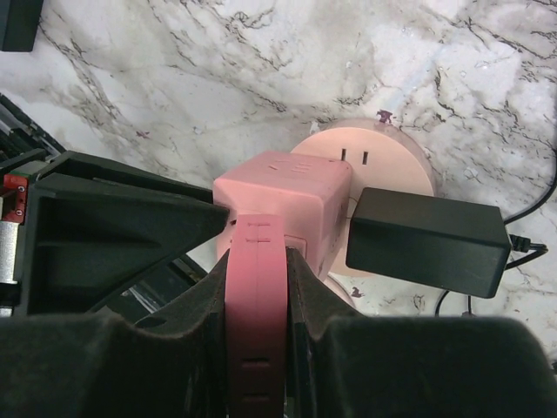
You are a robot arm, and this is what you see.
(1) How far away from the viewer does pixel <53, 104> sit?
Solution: Looks like 319 millimetres.
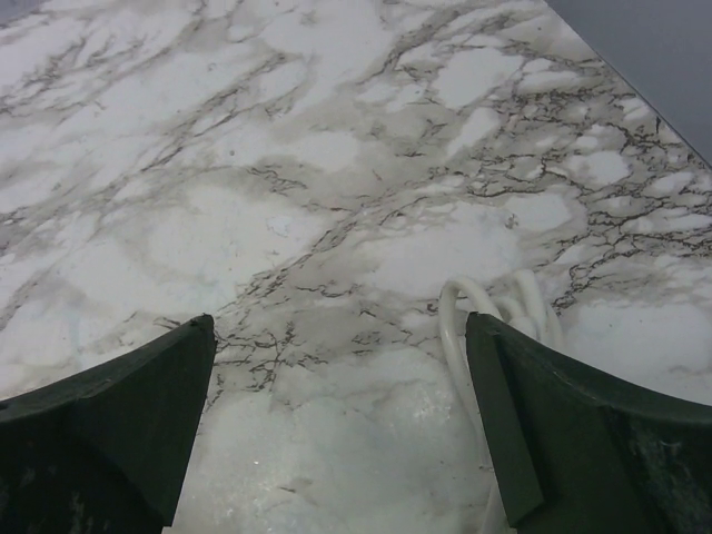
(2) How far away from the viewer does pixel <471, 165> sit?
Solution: Looks like 244 millimetres.
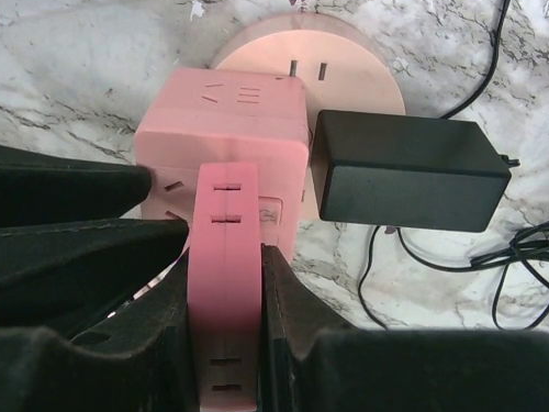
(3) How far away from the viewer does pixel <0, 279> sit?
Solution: Looks like 87 millimetres.
